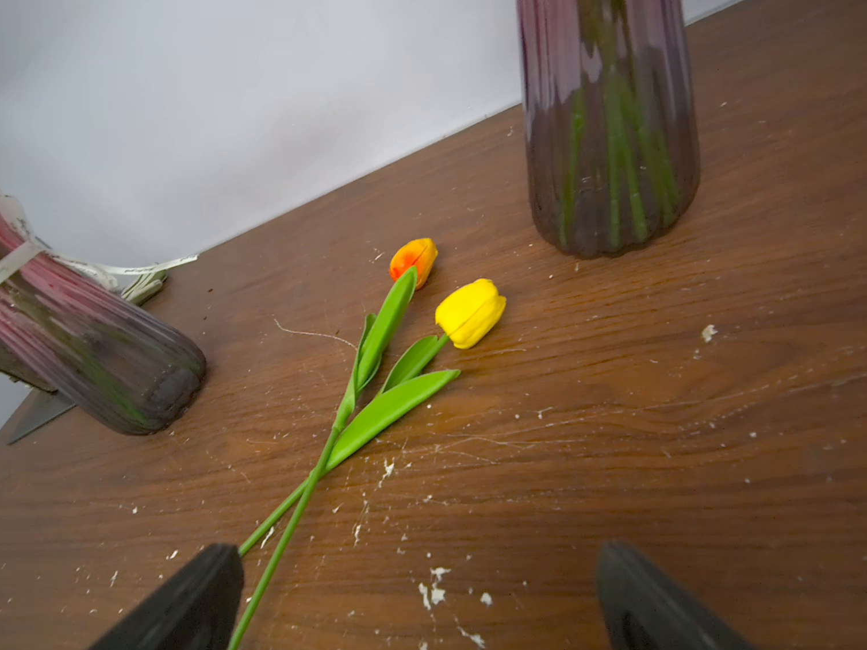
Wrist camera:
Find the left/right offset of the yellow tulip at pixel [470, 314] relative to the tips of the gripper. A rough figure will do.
Right 0.04 meters
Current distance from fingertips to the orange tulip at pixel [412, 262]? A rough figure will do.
Roughly 0.26 meters
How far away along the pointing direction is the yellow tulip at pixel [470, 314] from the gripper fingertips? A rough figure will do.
Roughly 0.17 meters
